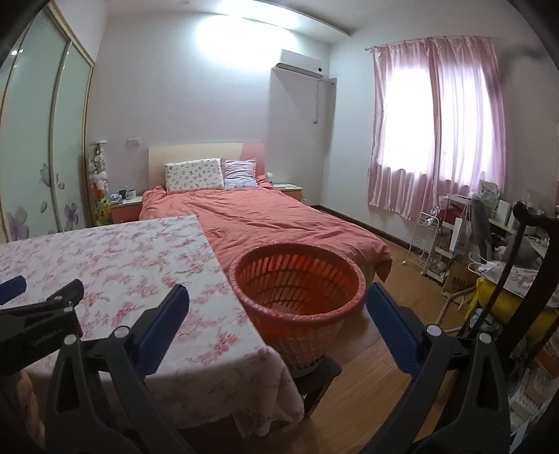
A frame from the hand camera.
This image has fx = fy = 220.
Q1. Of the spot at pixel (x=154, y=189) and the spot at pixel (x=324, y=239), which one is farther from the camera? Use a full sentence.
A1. Depth comparison of the spot at pixel (x=324, y=239) and the spot at pixel (x=154, y=189): the farther is the spot at pixel (x=154, y=189).

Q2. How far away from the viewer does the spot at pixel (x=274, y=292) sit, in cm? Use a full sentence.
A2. Along the camera's viewing axis, the spot at pixel (x=274, y=292) is 58 centimeters out.

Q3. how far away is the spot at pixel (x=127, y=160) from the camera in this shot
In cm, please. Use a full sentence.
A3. The spot at pixel (x=127, y=160) lies at roughly 203 centimeters from the camera.

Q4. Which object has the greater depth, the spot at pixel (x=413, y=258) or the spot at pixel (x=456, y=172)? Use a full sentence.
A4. Between the spot at pixel (x=413, y=258) and the spot at pixel (x=456, y=172), the greater distance from the camera belongs to the spot at pixel (x=413, y=258).

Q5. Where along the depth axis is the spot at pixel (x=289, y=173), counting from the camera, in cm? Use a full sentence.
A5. From where the picture was taken, the spot at pixel (x=289, y=173) is about 319 centimeters away.

